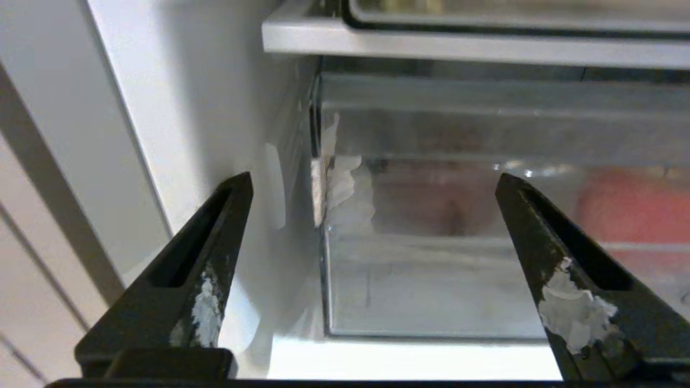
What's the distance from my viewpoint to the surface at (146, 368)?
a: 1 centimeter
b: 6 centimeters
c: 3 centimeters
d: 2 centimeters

b

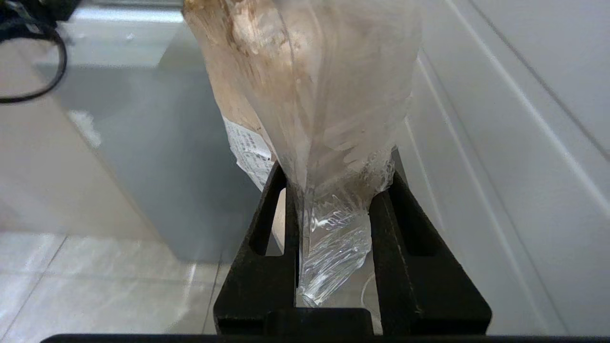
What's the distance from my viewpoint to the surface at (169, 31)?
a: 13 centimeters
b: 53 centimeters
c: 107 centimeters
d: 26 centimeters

b

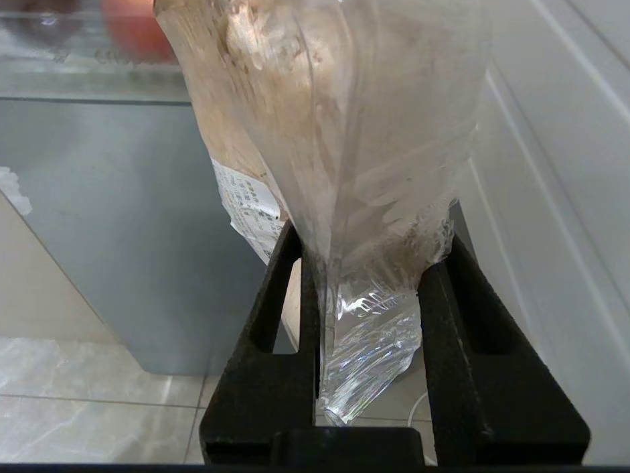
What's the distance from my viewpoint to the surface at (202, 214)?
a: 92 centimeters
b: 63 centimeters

b

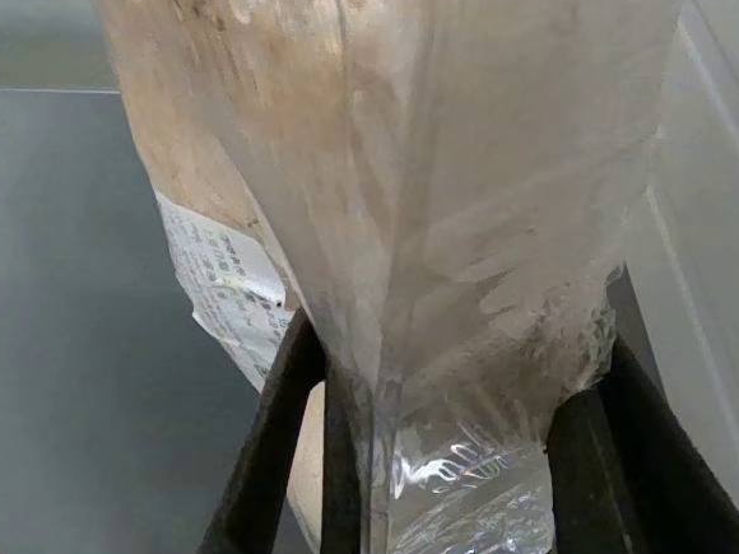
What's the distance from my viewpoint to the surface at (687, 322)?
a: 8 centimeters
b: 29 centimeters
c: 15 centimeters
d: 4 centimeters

b

